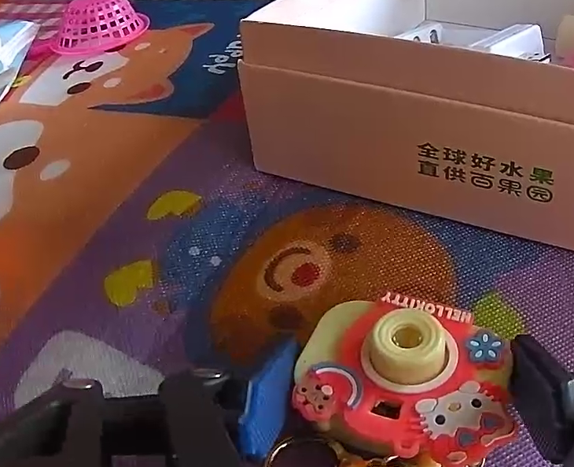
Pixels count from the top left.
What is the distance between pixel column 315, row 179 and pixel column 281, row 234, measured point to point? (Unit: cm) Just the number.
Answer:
3.0
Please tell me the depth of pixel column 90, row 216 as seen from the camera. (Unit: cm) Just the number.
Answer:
24.7
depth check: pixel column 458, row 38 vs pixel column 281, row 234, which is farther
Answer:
pixel column 458, row 38
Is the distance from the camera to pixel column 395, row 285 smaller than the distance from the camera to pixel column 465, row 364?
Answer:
No
